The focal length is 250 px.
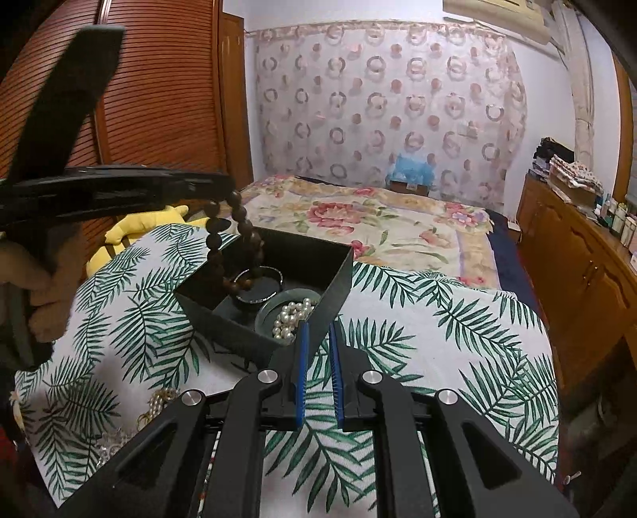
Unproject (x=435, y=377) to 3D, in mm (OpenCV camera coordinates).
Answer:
(101, 93, 178)

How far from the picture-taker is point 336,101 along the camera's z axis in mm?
1654

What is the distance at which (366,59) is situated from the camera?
1359 mm

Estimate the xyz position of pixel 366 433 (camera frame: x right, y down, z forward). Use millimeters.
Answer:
(36, 120, 148)

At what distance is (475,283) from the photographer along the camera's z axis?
26.91 inches

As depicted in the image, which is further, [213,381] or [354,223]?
[354,223]

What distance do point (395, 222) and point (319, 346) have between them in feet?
3.053

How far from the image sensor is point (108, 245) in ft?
1.783

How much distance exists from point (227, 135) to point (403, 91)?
1.332m

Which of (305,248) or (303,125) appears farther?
(303,125)

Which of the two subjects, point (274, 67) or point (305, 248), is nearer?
point (305, 248)

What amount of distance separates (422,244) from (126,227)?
103.5cm

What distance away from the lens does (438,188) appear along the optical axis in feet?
5.683

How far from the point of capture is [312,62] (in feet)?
4.922

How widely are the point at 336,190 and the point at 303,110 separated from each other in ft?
3.387

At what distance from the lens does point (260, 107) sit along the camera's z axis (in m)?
1.886

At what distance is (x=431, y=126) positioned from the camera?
4.953 feet

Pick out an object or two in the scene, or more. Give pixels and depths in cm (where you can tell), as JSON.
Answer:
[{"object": "palm-leaf cloth", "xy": [438, 330], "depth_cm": 21.7}, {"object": "green bangle", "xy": [266, 313]}, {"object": "brown bead string", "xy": [223, 243]}, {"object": "black box", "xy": [339, 279], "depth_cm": 21.1}, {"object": "dark bangle", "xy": [259, 281]}]
